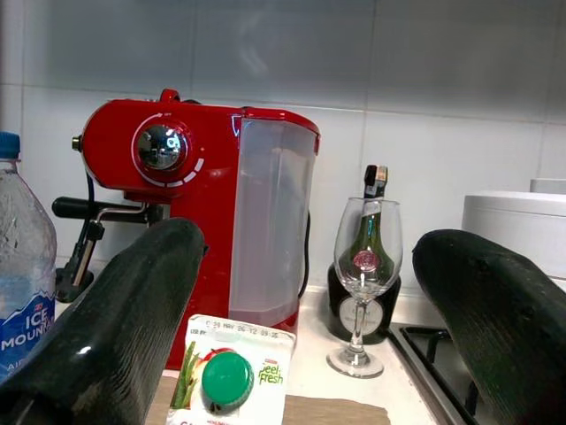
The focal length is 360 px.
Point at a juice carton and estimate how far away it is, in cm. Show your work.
Pixel: (232, 382)
Opposite edges: (181, 369), (285, 386)
Apparent size = sqrt((285 - 181)**2 + (386 - 369)**2) = 105 px
Real size ~ 6.3 cm
Distance = focal length * real size / apparent size = 360 * 6.3 / 105 = 21.6 cm
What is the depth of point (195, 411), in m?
0.208
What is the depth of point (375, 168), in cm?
48.5
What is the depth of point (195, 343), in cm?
21.7
